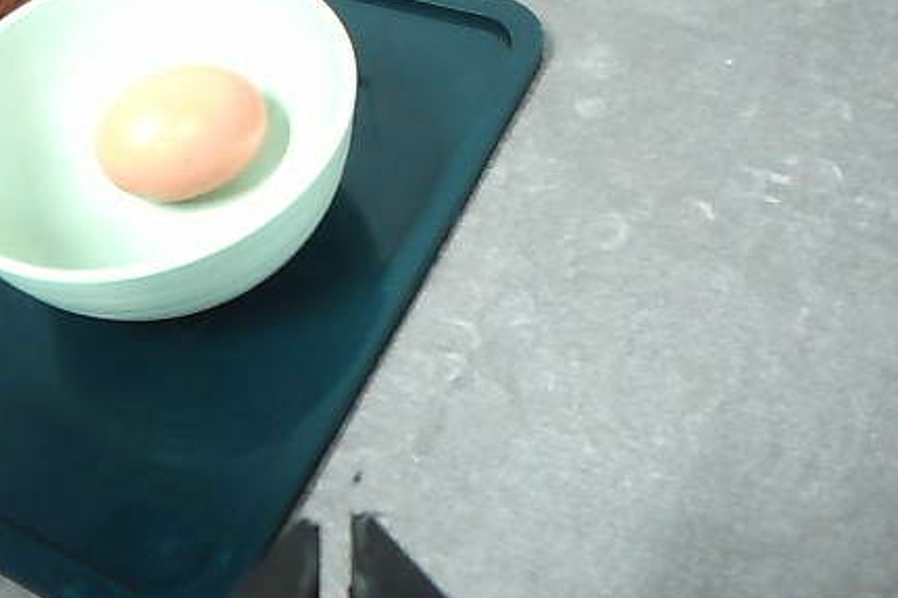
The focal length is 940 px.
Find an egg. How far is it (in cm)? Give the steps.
Position in the image: (182, 132)
Edge pixels: (99, 153), (265, 112)
Size in pixels = √((265 − 99)² + (153 − 112)²) = 171 px
Actual size ≈ 5.9 cm
Depth = focal length × actual size ÷ size in pixels = 940 × 5.9 ÷ 171 = 32.4 cm
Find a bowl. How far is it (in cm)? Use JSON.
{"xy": [15, 188], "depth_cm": 30.9}
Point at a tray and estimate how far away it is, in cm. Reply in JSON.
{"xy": [117, 465], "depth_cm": 28.4}
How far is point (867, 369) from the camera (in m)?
0.272
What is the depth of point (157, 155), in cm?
30.5
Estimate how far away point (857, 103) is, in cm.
32.5
